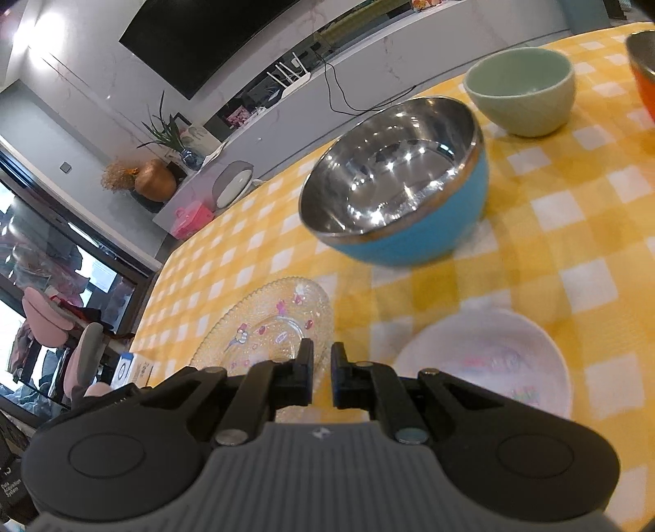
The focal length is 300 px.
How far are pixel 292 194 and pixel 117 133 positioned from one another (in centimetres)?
229.7

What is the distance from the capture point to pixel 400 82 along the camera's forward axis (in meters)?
1.213

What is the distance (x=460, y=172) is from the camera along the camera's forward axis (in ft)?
0.401

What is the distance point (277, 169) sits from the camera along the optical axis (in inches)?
65.98

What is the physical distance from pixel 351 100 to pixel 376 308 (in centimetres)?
142.9

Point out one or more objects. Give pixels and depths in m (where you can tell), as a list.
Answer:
- orange bowl (643, 78)
- pale green bowl (522, 96): 0.140 m
- blue steel-lined bowl (405, 197): 0.199 m
- white plate (491, 360): 0.130 m

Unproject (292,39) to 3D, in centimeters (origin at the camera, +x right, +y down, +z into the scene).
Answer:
(-17.0, -125.8, 127.6)

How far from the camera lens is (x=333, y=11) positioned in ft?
3.693

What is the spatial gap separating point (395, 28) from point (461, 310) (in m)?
1.437

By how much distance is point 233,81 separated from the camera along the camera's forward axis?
149.9cm

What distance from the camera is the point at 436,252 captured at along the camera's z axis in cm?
16.4

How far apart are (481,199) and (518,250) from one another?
0.040 meters

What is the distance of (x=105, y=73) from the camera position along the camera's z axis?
4.412 feet

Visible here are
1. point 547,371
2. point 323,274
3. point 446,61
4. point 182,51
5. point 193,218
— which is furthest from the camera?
point 193,218

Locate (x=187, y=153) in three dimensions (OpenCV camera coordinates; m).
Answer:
(-0.893, -0.802, 1.763)

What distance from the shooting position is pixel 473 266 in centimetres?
17.0

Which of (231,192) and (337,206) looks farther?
(231,192)
